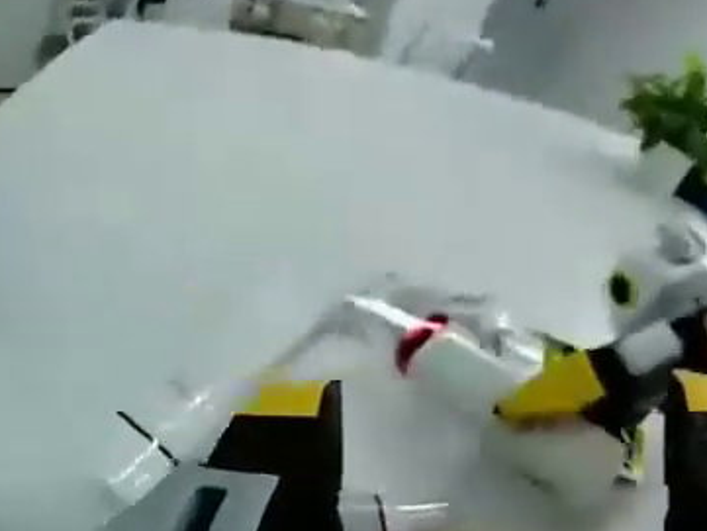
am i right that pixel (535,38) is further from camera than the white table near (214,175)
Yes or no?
yes
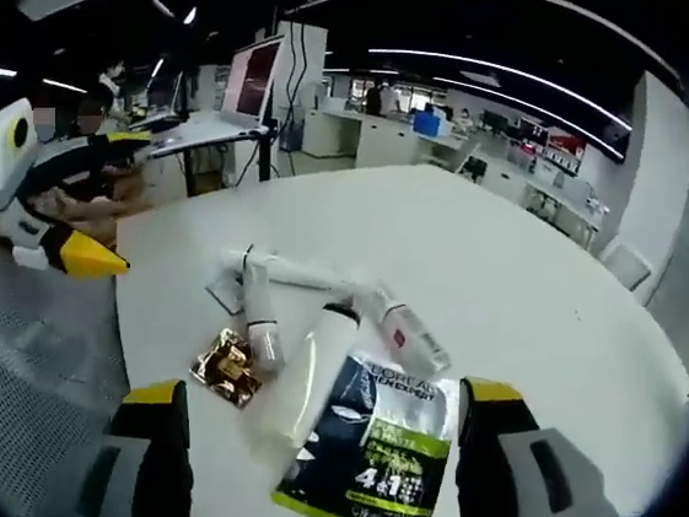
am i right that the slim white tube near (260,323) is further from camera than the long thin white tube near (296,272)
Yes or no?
no
